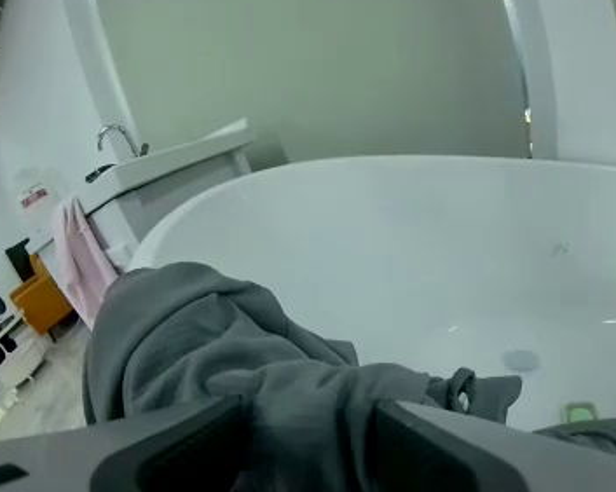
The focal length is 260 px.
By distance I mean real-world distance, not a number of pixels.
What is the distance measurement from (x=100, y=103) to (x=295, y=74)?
91.3cm

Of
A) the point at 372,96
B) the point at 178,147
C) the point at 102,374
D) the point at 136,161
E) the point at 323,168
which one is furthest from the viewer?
the point at 372,96

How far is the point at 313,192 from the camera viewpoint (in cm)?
60.8

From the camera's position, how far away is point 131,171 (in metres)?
0.432

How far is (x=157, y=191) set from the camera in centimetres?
52.3

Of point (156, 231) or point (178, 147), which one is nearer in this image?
point (156, 231)

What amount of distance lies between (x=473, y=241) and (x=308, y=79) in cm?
67.6

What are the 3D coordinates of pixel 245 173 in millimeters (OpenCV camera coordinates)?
(-189, -221, 786)

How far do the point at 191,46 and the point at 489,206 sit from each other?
43.85 inches

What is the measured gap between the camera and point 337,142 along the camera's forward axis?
32.90 inches

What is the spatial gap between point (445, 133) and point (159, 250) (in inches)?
30.70

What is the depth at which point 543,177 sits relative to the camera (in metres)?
0.469

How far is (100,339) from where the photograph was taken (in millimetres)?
118

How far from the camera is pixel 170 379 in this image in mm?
102

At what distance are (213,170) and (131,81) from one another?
32.89 inches

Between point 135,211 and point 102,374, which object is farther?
point 135,211

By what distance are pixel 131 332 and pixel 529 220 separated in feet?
2.386

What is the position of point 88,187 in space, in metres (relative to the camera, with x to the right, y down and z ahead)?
(-0.443, -0.128, 0.448)

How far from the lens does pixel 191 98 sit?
94.4 cm

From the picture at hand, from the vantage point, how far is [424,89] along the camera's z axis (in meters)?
0.665

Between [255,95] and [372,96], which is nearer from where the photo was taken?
[372,96]

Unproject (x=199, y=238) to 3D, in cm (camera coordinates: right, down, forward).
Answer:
(-16.0, -1.4, 37.9)

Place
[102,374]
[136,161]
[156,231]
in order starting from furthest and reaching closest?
[136,161] > [156,231] > [102,374]
